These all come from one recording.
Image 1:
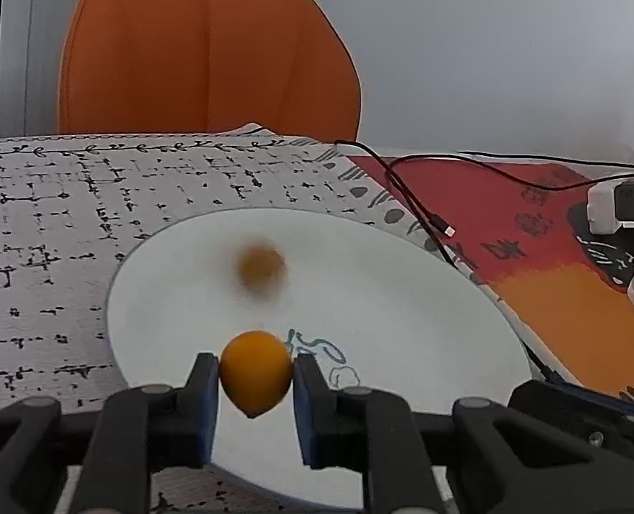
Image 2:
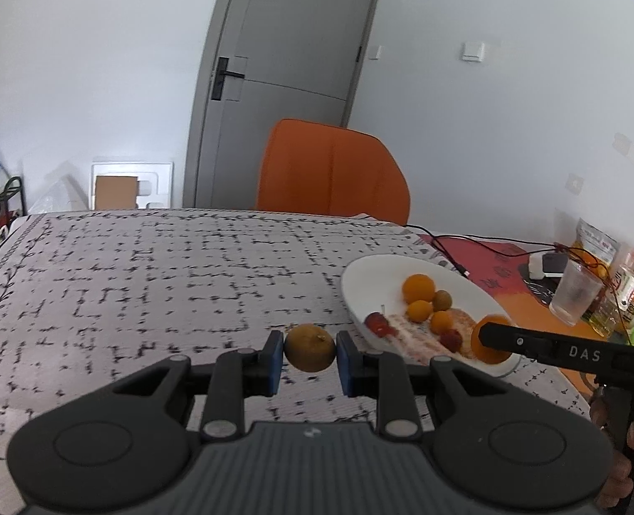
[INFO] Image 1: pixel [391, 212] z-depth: 43.4 centimeters
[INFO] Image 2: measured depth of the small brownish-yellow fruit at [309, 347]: 13.0 centimeters
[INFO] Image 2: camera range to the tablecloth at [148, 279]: 28.0 centimeters
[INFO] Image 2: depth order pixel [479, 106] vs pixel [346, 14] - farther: pixel [346, 14]
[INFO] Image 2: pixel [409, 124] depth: 126.6 centimeters
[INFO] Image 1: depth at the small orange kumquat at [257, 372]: 13.2 centimeters
